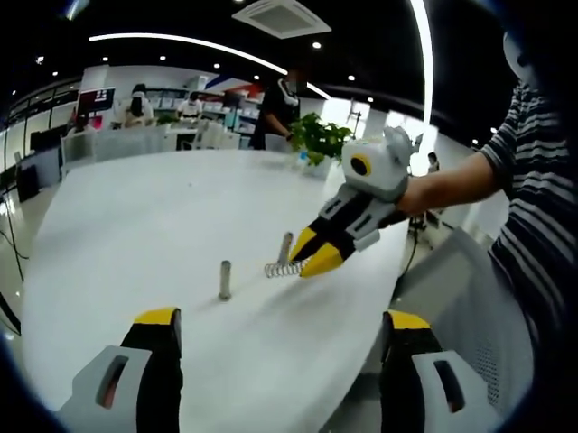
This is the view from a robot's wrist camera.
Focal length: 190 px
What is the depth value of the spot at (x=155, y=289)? 0.196 metres.
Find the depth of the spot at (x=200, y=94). 3.670 metres.
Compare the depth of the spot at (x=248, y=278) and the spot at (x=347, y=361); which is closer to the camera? The spot at (x=347, y=361).
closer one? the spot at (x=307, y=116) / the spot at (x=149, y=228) The spot at (x=149, y=228).
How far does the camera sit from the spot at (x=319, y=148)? 0.884 metres.
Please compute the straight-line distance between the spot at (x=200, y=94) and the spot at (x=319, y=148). 4.684 metres.
